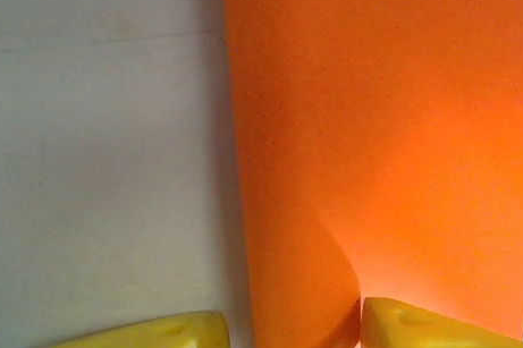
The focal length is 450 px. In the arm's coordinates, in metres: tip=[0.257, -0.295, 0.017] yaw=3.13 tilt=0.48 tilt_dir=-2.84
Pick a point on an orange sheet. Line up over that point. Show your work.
Orange sheet: at (404, 16)
Going straight down, the gripper lands at: (282, 320)
Error right in the picture ≈ 0.025 m
Error up in the picture ≈ 0.061 m
Picture right, in the arm's axes = (cos(yaw), sin(yaw)) = (cos(3.13), sin(3.13)) = (-1.000, 0.012)
Picture up, in the arm's axes = (-sin(yaw), cos(yaw)) = (-0.012, -1.000)
Move = error right * picture right + error up * picture up = 0.025 * (-1.000, 0.012) + 0.061 * (-0.012, -1.000) = (-0.026, -0.061) m
New position = tip + move = (0.257, -0.295) + (-0.026, -0.061) = (0.231, -0.356) m
Distance to move = sqrt((-0.026)^2 + (-0.061)^2) = 0.066 m
Lined up before moving (within 0.02 m)? 0.066 >= 0.02, so no
